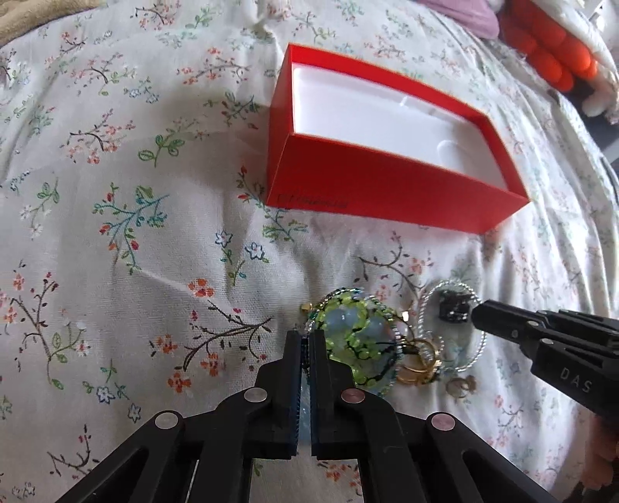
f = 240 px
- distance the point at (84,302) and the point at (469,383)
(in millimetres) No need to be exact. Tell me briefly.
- ~237 millimeters
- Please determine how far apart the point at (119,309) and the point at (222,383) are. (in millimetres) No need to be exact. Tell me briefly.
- Roughly 61 millimeters.
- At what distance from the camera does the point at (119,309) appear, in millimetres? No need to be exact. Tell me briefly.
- 113 millimeters.
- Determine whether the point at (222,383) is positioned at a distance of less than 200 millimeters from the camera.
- yes
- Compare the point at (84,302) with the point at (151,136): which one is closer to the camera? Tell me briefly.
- The point at (84,302), it seems.
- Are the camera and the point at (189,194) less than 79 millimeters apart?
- no
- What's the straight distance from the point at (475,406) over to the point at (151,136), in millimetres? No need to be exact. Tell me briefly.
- 278 millimeters
